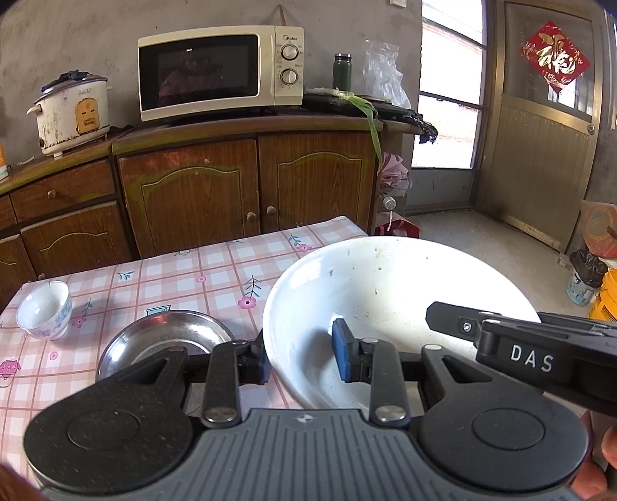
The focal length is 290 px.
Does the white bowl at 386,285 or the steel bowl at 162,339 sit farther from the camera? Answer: steel bowl
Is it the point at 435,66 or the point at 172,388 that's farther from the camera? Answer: point at 435,66
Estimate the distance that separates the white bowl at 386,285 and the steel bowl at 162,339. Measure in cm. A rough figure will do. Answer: 35
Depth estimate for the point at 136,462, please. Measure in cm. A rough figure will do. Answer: 4
